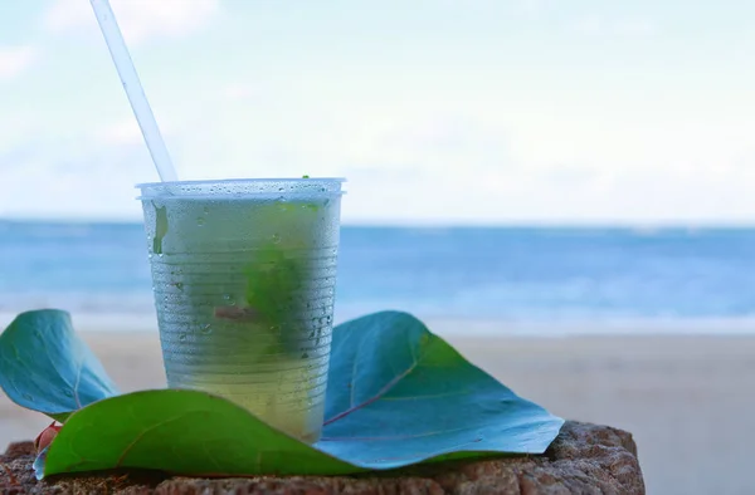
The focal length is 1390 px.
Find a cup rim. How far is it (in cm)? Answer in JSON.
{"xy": [237, 180], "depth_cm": 49.3}
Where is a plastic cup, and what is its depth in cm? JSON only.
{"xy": [248, 292], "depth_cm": 49.8}
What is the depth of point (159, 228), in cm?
51.1
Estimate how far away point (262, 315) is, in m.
0.499
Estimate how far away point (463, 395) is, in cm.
55.8
